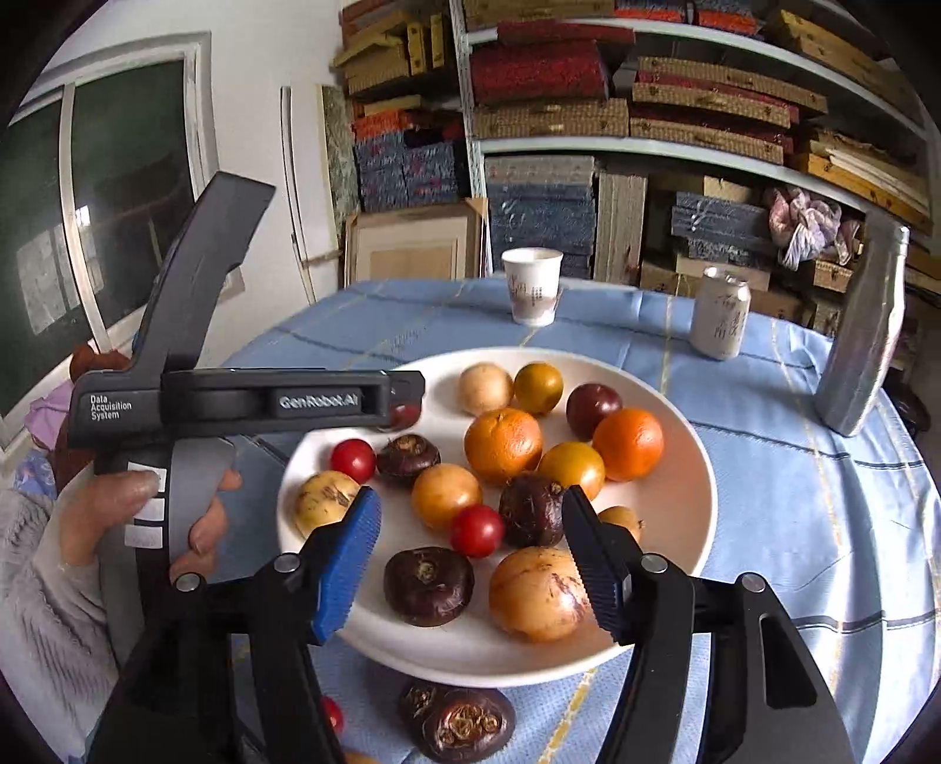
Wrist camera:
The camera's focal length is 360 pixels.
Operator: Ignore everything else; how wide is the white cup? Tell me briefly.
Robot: Somewhere near 6.0 cm.
